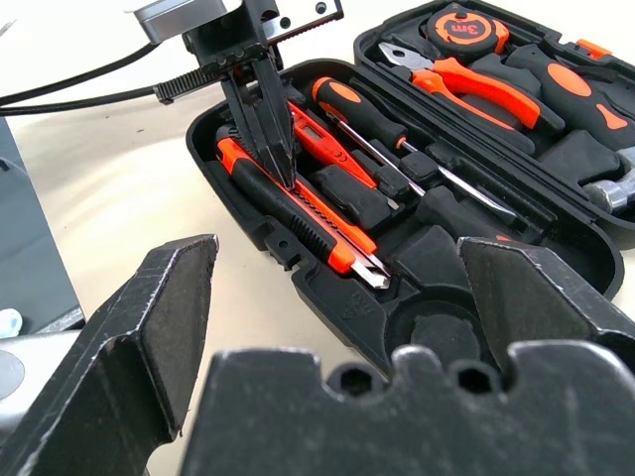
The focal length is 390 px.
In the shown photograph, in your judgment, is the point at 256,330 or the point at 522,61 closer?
the point at 256,330

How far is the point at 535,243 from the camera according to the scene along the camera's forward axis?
0.724 ft

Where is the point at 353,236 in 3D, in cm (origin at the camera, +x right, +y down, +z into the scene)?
(2.2, 0.0, 22.0)

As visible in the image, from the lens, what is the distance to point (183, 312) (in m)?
0.076

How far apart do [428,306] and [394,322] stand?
20 mm

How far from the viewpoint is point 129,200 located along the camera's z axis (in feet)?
0.871

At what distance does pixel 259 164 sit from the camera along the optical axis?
24.1cm

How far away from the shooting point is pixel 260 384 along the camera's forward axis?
0.049 metres

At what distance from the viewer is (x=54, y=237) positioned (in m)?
0.251

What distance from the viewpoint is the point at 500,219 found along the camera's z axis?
0.228 meters

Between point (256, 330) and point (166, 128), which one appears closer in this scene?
point (256, 330)

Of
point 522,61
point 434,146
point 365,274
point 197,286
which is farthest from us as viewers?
point 522,61

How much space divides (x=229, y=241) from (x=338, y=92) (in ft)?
0.435

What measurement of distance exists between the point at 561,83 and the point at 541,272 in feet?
0.880

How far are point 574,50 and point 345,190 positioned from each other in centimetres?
22.0

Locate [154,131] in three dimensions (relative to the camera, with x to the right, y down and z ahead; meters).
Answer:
(-0.122, -0.081, 0.303)

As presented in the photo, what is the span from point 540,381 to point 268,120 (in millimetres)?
205

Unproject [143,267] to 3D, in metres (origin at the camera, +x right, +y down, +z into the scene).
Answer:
(-0.032, 0.006, 0.073)

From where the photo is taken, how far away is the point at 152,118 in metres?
0.312

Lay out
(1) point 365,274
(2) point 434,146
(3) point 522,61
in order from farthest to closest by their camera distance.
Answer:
(3) point 522,61
(2) point 434,146
(1) point 365,274

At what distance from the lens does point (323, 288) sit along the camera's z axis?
0.664 ft

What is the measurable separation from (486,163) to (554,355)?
0.211m
